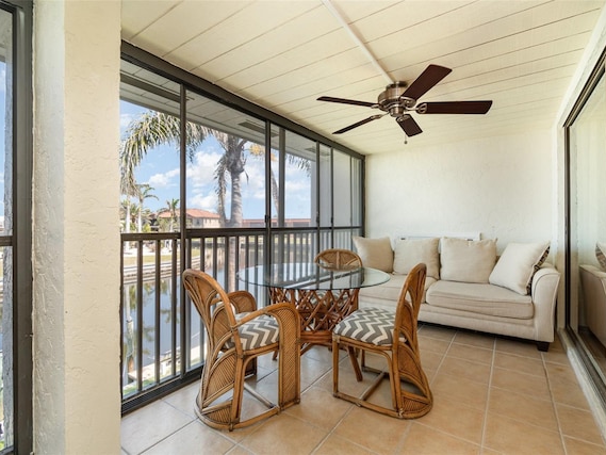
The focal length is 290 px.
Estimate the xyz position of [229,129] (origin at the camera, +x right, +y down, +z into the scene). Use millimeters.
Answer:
(-672, -900, 2711)

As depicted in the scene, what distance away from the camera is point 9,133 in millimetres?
1337

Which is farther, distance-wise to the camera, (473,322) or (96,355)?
(473,322)

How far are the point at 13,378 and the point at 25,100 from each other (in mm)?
1211

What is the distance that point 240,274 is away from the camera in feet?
7.37

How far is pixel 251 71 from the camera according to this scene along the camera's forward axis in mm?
2181

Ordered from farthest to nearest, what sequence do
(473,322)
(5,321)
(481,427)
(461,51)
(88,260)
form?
(473,322), (461,51), (481,427), (5,321), (88,260)

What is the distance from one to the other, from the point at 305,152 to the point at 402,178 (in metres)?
1.66

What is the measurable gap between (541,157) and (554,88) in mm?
1328

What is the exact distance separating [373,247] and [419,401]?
2.20 m

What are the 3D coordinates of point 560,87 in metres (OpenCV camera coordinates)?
(2.11, -1.14, 2.34)

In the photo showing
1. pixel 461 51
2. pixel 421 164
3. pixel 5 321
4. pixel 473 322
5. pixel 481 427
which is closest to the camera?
pixel 5 321

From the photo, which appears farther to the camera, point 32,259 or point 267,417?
point 267,417

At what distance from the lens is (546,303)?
8.09 feet

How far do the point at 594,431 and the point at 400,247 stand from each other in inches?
95.6

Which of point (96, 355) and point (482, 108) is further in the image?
point (482, 108)

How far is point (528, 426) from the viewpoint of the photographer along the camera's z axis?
158 centimetres

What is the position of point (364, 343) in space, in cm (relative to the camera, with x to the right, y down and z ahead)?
(37, 70, 175)

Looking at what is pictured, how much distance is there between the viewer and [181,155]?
2121 mm

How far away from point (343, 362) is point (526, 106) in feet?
9.49

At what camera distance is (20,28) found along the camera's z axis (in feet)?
4.29

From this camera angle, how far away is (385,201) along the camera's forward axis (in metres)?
4.55

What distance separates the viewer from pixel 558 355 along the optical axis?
7.94 ft
